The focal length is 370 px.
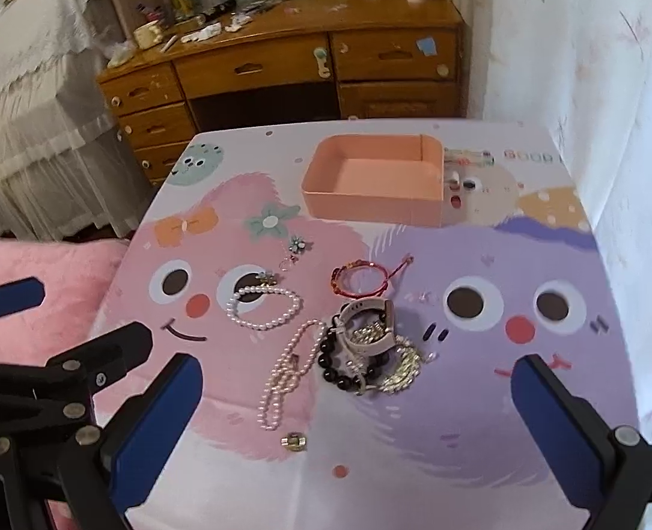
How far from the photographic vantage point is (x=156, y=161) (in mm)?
1269

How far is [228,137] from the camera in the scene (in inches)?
25.37

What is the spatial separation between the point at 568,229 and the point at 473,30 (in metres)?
0.540

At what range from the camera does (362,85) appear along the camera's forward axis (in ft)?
3.055

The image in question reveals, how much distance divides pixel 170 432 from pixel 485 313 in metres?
0.340

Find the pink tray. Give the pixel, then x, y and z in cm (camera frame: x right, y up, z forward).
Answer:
[373,199], at (5.5, 7.7, 42.3)

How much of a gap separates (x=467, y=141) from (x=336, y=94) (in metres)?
0.583

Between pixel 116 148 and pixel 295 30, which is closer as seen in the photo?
pixel 295 30

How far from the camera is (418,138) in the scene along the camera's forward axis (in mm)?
480

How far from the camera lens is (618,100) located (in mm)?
298

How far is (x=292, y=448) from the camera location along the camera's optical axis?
12.31 inches

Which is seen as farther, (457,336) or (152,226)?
(152,226)

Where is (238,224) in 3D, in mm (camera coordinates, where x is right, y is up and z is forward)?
(-121, 55, 498)

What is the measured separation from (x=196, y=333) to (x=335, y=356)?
167 millimetres

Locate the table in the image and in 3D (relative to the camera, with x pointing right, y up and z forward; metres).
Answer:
(533, 155), at (0.321, 0.170, 0.489)

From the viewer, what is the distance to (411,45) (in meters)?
0.807

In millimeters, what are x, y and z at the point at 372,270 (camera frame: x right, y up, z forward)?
(53, -7, 415)

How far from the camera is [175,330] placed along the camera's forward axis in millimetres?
413

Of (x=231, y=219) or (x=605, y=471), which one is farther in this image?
(x=231, y=219)
